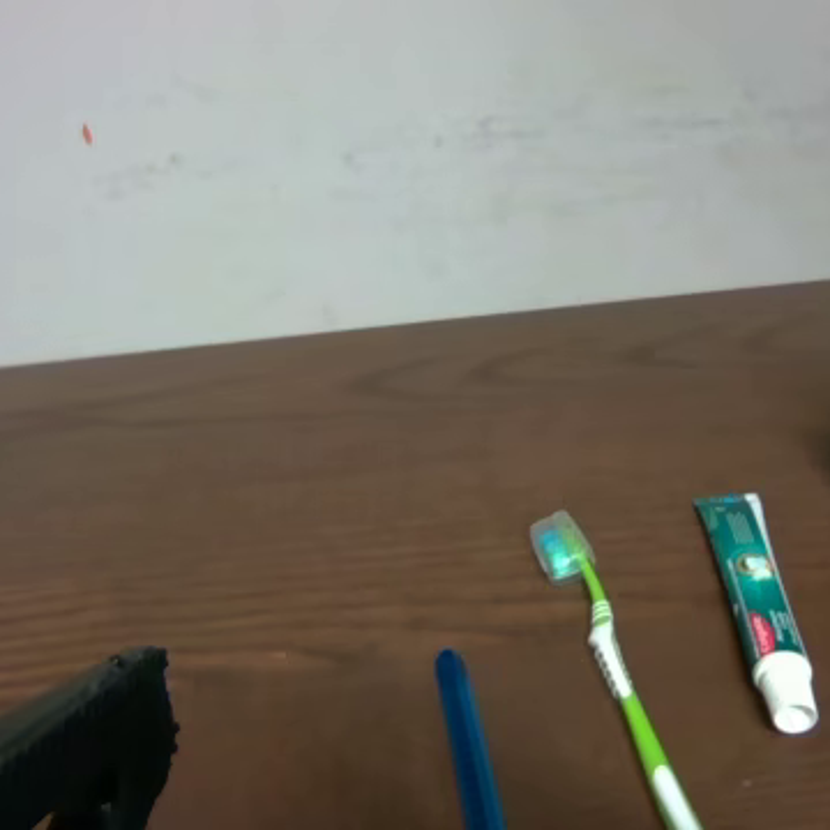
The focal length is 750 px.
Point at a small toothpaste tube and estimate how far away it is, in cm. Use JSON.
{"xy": [729, 515], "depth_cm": 36.7}
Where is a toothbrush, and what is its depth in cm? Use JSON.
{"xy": [561, 545], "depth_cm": 36.3}
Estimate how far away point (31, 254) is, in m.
0.56
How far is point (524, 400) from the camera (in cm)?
50.9
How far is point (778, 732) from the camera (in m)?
0.28
